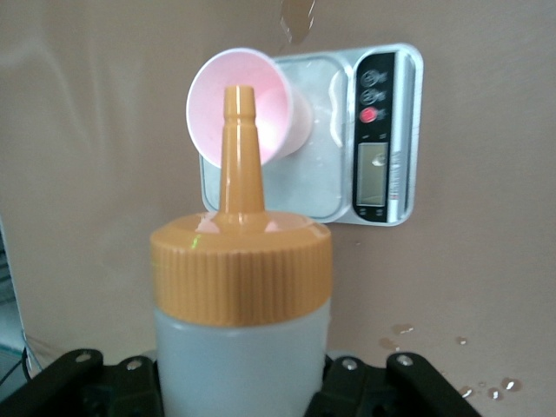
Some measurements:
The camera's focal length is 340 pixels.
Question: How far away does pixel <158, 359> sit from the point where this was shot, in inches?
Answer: The depth is 3.9 in.

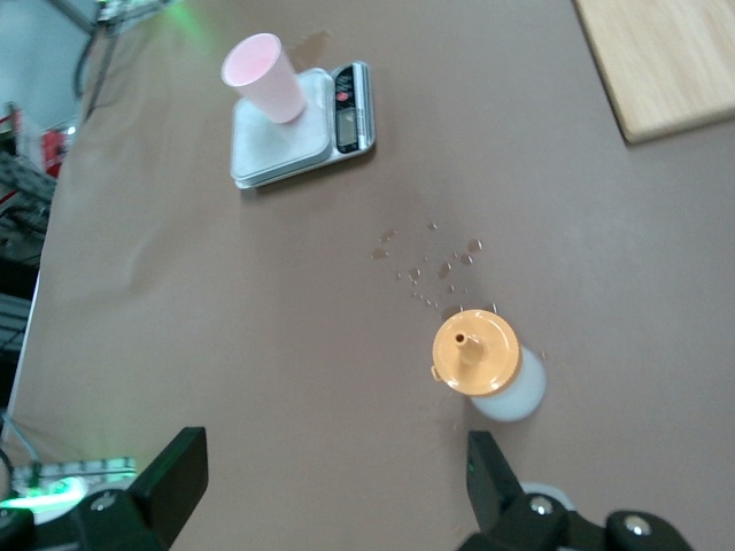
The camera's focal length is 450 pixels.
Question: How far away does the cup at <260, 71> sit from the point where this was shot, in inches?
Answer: The depth is 20.2 in.

